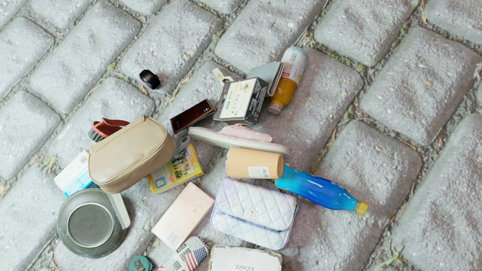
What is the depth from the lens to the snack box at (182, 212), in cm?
87.0
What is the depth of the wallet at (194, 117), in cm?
93.1
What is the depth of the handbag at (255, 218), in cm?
82.4
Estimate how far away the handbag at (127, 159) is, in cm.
83.3
